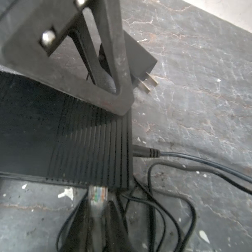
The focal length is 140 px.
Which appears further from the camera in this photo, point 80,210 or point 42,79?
point 80,210

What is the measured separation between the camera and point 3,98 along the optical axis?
8.4 centimetres

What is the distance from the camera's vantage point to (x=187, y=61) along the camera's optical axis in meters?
0.21

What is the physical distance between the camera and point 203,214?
133 mm

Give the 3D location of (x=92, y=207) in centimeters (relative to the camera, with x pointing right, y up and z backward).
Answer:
(-2.0, -4.5, -8.1)

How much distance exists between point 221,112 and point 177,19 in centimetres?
16.5

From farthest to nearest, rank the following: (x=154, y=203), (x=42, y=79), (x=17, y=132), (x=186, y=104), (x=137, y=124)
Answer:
(x=186, y=104)
(x=137, y=124)
(x=154, y=203)
(x=17, y=132)
(x=42, y=79)

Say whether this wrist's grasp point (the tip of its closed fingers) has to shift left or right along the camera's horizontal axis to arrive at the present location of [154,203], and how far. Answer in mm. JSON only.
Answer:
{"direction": "right", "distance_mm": 42}

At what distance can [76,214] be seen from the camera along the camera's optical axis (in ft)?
0.24

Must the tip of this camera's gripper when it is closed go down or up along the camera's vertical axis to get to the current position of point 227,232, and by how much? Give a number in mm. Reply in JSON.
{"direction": "down", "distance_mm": 32}

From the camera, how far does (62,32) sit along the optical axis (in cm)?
6.1

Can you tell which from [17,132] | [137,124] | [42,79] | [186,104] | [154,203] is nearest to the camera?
[42,79]

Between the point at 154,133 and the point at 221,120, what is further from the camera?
the point at 221,120

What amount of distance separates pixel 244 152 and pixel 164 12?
0.22 metres

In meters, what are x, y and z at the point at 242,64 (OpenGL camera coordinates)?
(0.173, 0.088, -0.257)

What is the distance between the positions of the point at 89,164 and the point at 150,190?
6.2cm

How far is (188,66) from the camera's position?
0.690ft

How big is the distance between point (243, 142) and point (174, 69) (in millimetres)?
109

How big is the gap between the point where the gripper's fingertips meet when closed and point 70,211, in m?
0.02

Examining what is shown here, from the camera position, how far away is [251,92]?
0.23m

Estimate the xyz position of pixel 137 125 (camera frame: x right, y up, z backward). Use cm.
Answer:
(0.9, 0.0, -14.4)

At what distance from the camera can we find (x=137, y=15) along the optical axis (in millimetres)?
223

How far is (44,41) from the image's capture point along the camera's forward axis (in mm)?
55

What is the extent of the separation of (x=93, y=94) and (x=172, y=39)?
0.642 feet

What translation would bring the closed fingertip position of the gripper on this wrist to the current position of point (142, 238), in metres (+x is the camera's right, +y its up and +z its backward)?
(0.031, -0.026, -0.015)

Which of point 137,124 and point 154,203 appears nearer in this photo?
point 154,203
